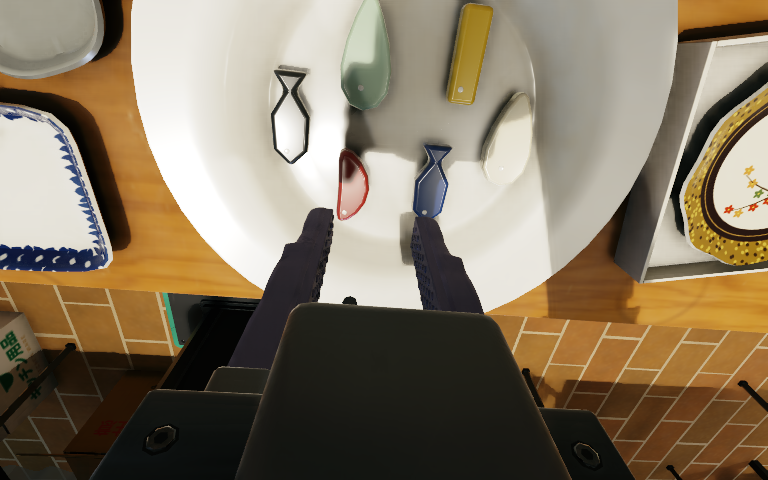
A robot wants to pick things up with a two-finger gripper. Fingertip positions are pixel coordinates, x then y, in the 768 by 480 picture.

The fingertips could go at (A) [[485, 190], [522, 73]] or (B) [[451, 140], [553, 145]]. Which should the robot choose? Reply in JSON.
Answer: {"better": "A", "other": "blocked"}

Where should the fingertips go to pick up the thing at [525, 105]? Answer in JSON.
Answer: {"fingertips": [[485, 194], [526, 68]]}

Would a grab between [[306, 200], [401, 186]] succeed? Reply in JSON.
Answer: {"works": true}

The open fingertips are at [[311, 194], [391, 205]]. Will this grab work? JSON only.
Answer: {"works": true}

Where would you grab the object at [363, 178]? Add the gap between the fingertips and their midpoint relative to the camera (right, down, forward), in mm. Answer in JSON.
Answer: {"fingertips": [[321, 180], [386, 186]], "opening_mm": 42, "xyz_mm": [-20, -37, 223]}

